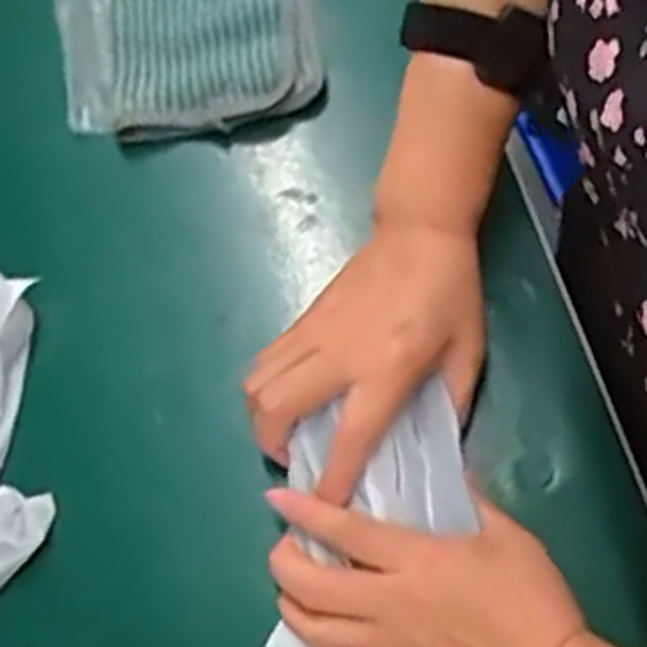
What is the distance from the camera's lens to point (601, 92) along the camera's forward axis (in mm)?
303

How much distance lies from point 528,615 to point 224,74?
0.339 meters

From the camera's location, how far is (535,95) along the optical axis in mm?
523

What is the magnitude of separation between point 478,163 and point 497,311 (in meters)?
0.086

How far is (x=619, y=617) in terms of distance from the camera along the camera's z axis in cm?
50.0

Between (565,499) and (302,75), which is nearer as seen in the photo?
(565,499)

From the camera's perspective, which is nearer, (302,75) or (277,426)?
(277,426)

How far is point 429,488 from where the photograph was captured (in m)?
0.495

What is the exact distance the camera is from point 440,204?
0.508m

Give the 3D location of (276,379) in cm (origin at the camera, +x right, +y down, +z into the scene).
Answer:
(-2.2, 2.7, 50.4)

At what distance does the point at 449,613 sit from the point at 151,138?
0.309 meters

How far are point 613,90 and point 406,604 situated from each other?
25.6cm

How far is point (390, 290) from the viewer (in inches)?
19.99

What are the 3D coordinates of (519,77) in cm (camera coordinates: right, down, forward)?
(8.9, -11.1, 48.6)

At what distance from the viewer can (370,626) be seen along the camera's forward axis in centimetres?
47.2

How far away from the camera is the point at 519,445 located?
0.536 m

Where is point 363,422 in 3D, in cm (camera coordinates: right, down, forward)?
(1.9, 4.6, 48.9)

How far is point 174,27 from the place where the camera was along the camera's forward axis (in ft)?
2.043

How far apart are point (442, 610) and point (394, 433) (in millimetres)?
87

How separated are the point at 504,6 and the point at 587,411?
0.206m
